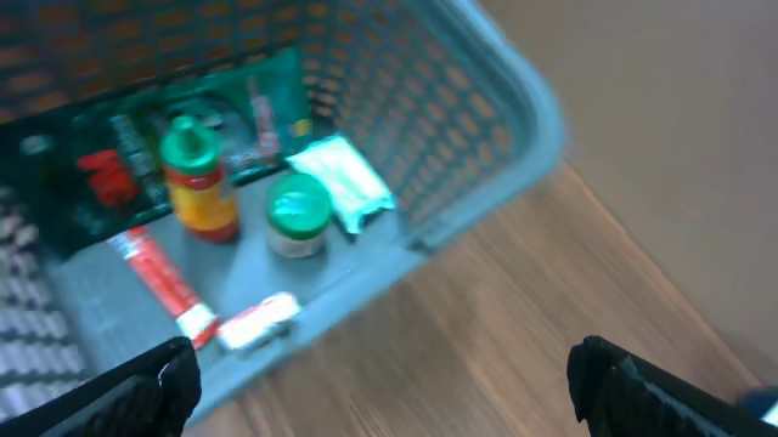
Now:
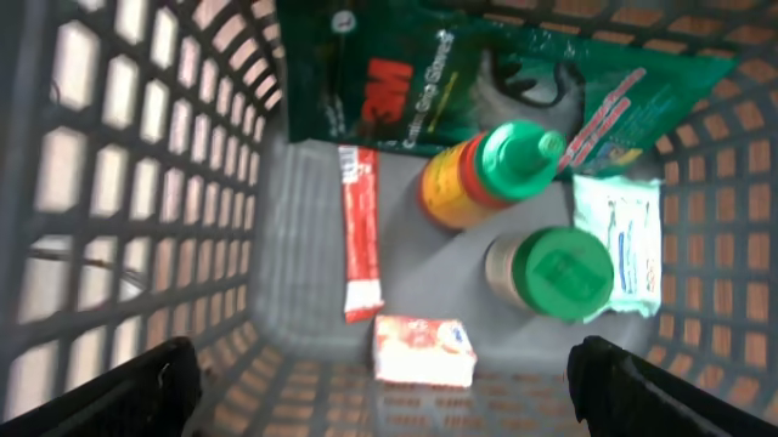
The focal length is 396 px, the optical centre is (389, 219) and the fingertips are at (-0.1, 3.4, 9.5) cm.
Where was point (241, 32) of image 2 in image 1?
out of view
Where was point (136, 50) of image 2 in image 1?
out of view
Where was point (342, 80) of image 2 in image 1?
[68, 188]
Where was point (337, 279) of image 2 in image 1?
[168, 325]
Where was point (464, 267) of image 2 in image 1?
[259, 256]
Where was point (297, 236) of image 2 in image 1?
[113, 323]
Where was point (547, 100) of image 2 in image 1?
[219, 121]
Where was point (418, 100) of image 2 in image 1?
[134, 168]
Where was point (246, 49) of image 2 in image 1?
out of view
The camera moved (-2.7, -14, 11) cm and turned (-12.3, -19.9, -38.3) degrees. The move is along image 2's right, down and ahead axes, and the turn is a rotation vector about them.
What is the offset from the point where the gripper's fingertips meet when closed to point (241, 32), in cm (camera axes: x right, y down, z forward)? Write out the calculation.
In image 1: out of view, so can't triangulate
Estimated depth ≈ 23.5 cm
Right of the camera ≈ -8.9 cm
Down from the camera ≈ -11.2 cm
From the fingertips = (right, down, depth) - fingertips = (-8.9, -11.2, 23.5) - (-0.1, 3.4, 9.5) = (-8.8, -14.6, 14.0) cm
Between the fingers? no
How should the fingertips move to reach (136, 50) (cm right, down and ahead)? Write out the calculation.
In image 1: out of view, so can't triangulate
Estimated depth ≈ 16.1 cm
Right of the camera ≈ -10.4 cm
Down from the camera ≈ -7.0 cm
From the fingertips = (right, down, depth) - fingertips = (-10.4, -7.0, 16.1) - (-0.1, 3.4, 9.5) = (-10.3, -10.4, 6.6) cm
Between the fingers? no
